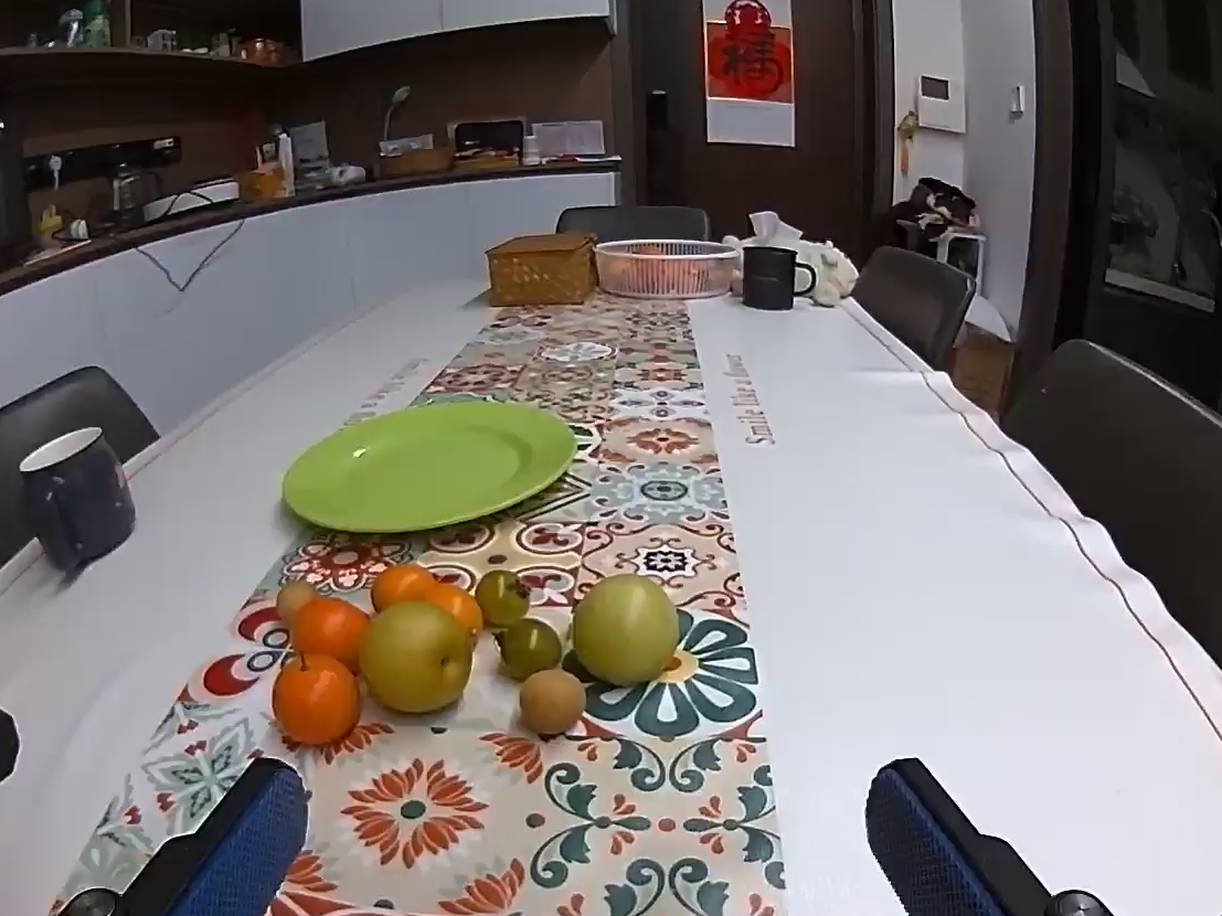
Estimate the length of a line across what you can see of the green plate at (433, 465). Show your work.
Actual span: about 21.9 cm
Edge pixels: (282, 495), (574, 439)
Span in the image = sqrt((574 - 282)^2 + (495 - 439)^2) = 297 px
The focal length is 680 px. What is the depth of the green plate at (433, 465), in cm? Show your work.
Distance from the camera = focal length * actual span / span in the image = 680 * 21.9 / 297 = 50.1 cm
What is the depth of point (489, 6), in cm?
155.7
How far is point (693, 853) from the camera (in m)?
0.23
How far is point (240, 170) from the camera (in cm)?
190.6
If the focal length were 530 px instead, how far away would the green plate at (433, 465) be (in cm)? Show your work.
Distance from the camera = focal length * actual span / span in the image = 530 * 21.9 / 297 = 39.1 cm
